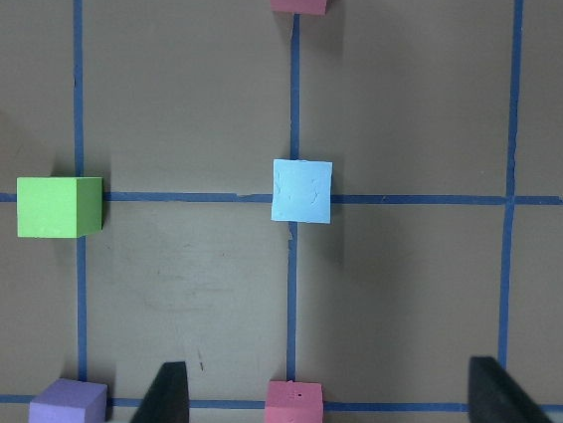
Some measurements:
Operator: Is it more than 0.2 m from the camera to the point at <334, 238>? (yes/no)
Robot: yes
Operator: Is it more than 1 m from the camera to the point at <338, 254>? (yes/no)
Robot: no
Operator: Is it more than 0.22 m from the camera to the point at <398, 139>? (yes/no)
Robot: yes
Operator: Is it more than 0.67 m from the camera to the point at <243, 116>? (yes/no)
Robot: no
